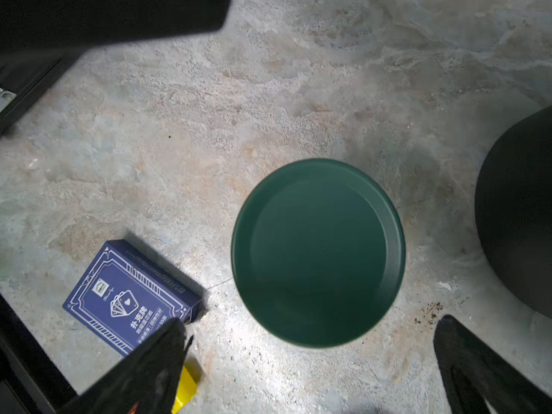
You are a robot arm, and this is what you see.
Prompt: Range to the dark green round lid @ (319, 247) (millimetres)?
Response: roughly 131 millimetres

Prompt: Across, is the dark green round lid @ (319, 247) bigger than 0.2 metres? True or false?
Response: false

